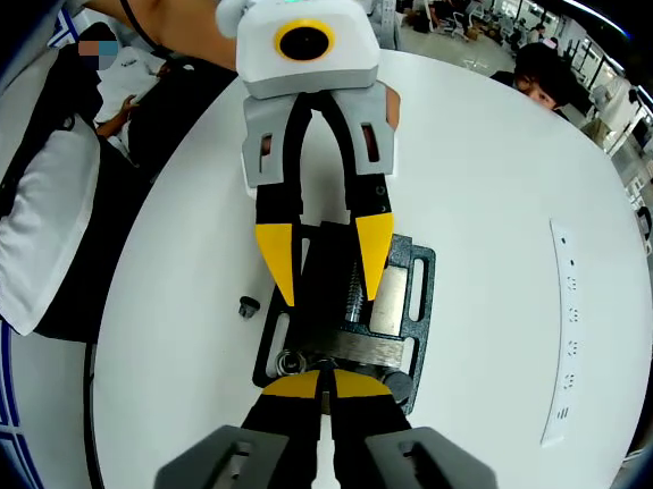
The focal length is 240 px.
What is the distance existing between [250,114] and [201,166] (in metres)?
0.203

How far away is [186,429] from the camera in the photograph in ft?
0.504

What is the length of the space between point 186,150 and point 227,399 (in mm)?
341

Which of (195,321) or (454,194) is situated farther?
(454,194)

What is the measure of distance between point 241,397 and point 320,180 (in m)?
0.232

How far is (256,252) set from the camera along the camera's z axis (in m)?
0.227

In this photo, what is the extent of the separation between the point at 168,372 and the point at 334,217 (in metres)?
0.236

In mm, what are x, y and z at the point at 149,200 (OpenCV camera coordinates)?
(-252, -67, 271)

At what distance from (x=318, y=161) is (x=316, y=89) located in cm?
15.3

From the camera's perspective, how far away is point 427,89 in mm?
339

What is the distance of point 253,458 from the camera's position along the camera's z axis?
0.135ft

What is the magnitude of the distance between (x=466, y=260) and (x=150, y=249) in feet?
1.170

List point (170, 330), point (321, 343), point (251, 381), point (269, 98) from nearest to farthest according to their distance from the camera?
point (269, 98) → point (321, 343) → point (251, 381) → point (170, 330)

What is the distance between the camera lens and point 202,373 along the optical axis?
180 millimetres

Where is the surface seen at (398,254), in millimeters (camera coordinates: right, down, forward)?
(59, 8, 194)

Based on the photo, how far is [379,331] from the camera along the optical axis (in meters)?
0.166

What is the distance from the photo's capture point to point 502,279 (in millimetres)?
199

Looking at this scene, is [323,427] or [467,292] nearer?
[323,427]

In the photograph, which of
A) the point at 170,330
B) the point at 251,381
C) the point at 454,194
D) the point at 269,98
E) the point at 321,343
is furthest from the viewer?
the point at 454,194

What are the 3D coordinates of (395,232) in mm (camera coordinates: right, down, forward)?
(67, -13, 227)

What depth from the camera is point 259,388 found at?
17.4 centimetres

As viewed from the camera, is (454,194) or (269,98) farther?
(454,194)

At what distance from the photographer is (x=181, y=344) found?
19.2 cm
